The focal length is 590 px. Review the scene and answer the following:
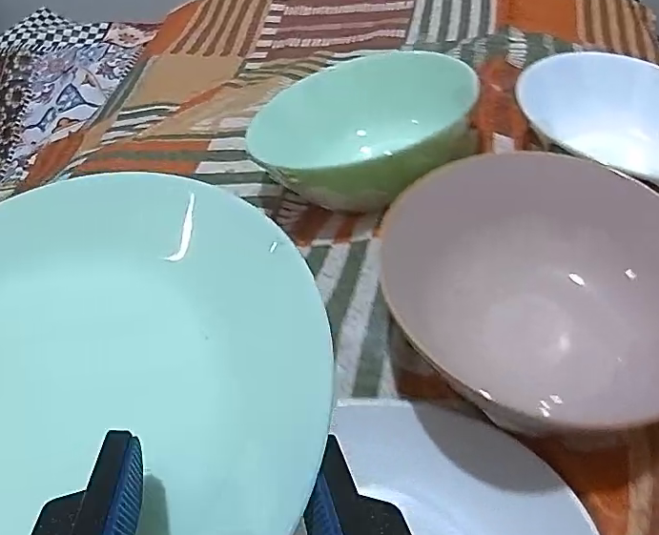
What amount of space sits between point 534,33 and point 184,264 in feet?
1.768

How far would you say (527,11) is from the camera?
63.0 cm

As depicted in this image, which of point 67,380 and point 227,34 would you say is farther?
point 227,34

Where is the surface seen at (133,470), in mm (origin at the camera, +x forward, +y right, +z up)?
(103, -36, -39)

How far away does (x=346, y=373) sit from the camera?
261 millimetres

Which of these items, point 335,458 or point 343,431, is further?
point 343,431

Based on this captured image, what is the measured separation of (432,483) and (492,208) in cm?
13.2

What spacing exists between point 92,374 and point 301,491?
7.2cm

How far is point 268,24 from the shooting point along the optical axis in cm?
72.4

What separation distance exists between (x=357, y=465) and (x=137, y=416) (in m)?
0.116

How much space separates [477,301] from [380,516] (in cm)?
19.2

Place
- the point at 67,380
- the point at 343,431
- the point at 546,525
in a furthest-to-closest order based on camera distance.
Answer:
the point at 343,431, the point at 546,525, the point at 67,380

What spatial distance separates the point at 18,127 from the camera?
81.4cm

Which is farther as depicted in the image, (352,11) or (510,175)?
(352,11)

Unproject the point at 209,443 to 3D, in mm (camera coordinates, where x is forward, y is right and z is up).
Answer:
(121, -25, -38)

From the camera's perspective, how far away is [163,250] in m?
0.160

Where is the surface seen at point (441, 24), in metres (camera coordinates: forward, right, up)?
(0.642, 0.139, 0.281)

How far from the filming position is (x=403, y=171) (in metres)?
0.297

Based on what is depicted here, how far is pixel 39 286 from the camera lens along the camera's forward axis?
165 mm

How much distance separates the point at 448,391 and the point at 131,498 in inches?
6.71

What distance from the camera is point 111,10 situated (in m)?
1.472

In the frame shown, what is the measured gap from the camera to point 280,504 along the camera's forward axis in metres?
0.101

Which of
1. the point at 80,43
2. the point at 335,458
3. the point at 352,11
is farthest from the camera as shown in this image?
the point at 80,43
